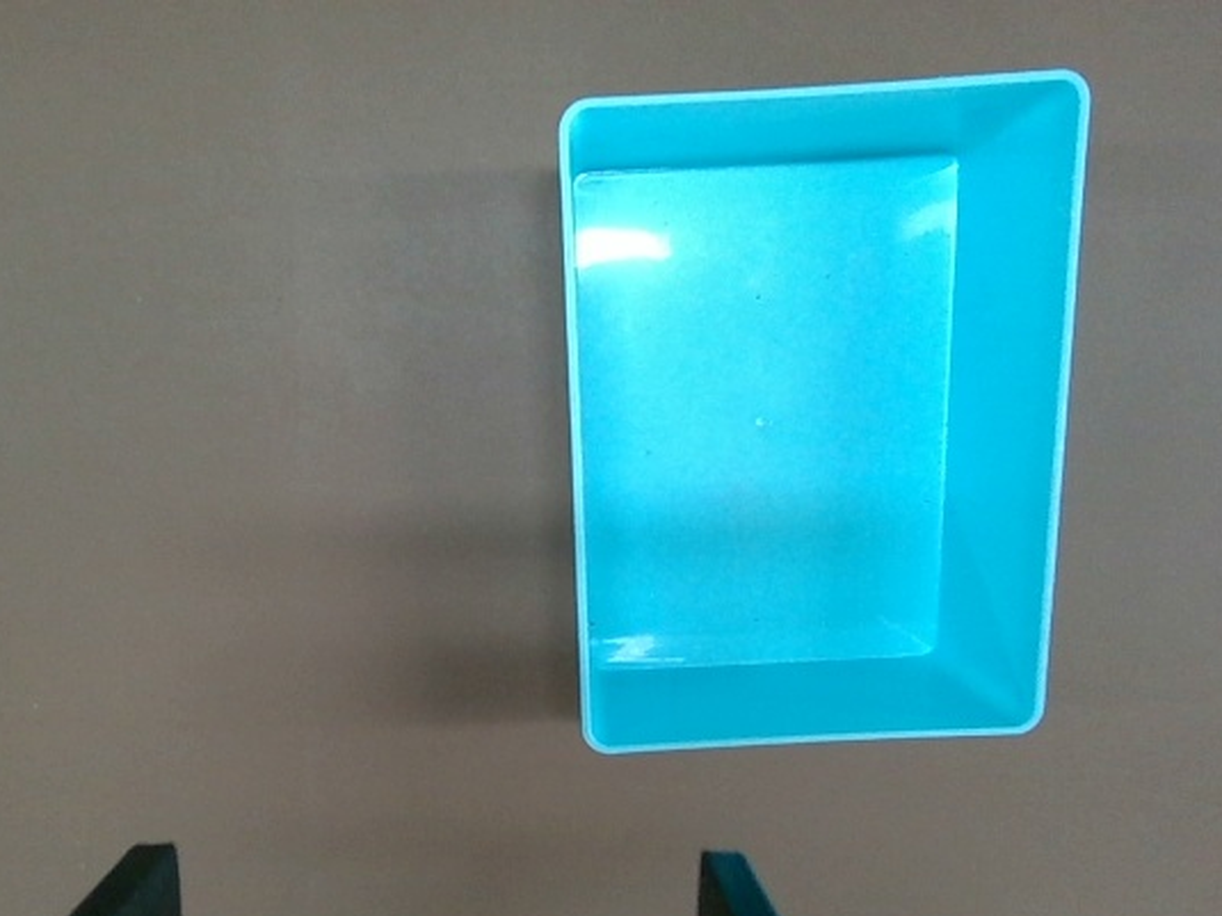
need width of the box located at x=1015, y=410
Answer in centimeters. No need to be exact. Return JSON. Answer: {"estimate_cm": 25}
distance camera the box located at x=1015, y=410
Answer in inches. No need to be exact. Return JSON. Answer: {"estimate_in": 18}
